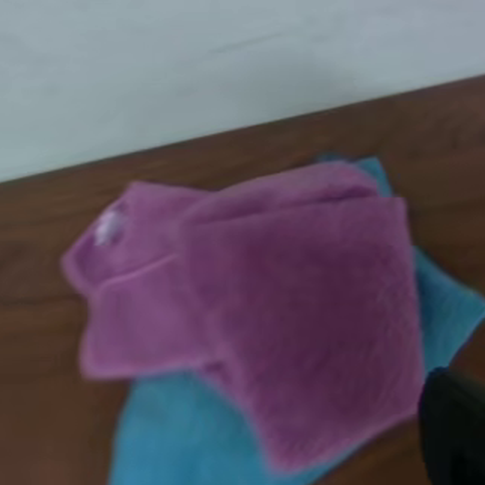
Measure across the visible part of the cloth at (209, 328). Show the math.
Physical span ~ 18.3 cm
Endpoints: (84, 344), (416, 304)
Span in pixels = sqrt((416 - 84)**2 + (344 - 304)**2) = 334 px
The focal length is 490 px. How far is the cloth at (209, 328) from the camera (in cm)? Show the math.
Depth = focal length * physical span / span in pixels = 490 * 18.3 / 334 = 26.8 cm
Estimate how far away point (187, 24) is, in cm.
32.4
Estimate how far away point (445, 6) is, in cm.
33.7
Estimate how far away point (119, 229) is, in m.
0.33
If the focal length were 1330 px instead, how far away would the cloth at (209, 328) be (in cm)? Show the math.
Depth = focal length * physical span / span in pixels = 1330 * 18.3 / 334 = 72.9 cm
